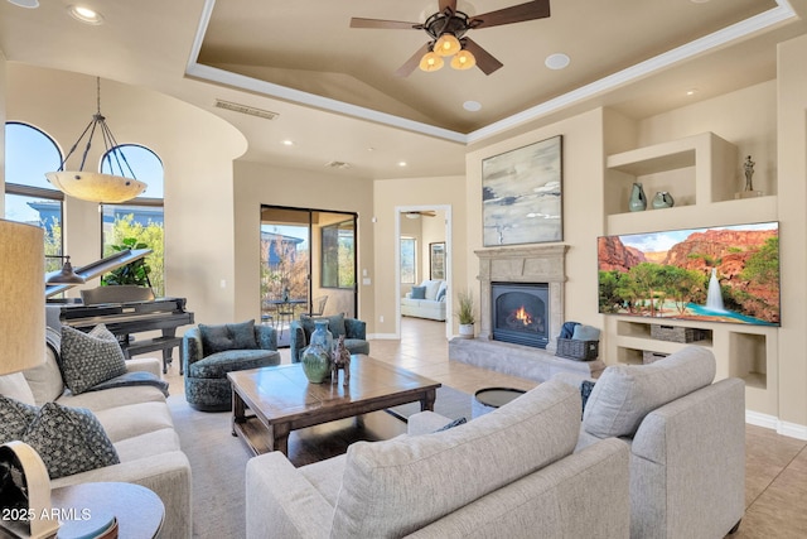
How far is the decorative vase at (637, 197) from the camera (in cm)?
431.2
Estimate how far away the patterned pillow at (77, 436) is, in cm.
145.7
